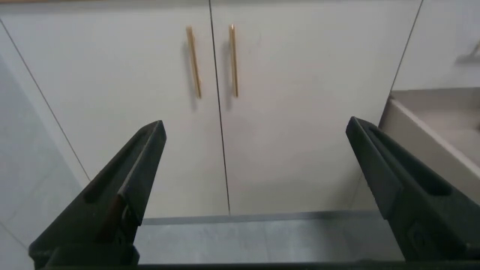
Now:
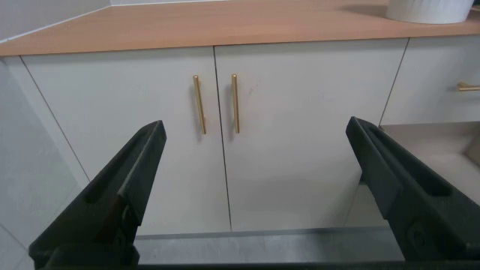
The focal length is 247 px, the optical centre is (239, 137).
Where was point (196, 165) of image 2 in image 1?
[191, 137]
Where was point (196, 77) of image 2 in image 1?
[189, 30]
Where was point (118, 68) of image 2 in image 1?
[104, 20]
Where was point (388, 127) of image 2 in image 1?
[399, 96]
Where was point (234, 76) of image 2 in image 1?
[232, 29]
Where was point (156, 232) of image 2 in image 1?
[149, 215]
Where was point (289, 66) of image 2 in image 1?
[293, 19]
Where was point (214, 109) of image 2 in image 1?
[210, 71]
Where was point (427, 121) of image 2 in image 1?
[443, 88]
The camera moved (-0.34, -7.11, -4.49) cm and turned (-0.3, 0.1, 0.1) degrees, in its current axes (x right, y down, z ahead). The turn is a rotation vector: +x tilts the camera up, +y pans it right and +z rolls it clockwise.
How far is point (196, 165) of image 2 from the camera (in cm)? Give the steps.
In image 1: (191, 137)
Lens distortion: small
With the camera's turn undone = (191, 137) rotated by (0.3, -0.1, -0.1) degrees = (191, 136)
Parallax in y = 136 - 165 = -29 px
Pixels from centre = 136 - 137 = -1 px
Depth = (focal length × move down - pixels from centre × move ahead) / parallax = (247 × (-7.11) - (-1) × (-4.49)) / (-29) = (-1756.17 - 4.49) / (-29) = -1760.66 / (-29) = 60.7 cm
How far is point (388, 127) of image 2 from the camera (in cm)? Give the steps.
In image 1: (399, 96)
Lens distortion: small
With the camera's turn undone = (399, 96) rotated by (0.3, -0.1, -0.1) degrees = (398, 94)
Parallax in y = 94 - 127 = -33 px
Pixels from centre = 94 - 137 = -43 px
Depth = (focal length × move down - pixels from centre × move ahead) / parallax = (247 × (-7.11) - (-43) × (-4.49)) / (-33) = (-1756.17 - 193.07) / (-33) = -1949.24 / (-33) = 59.1 cm
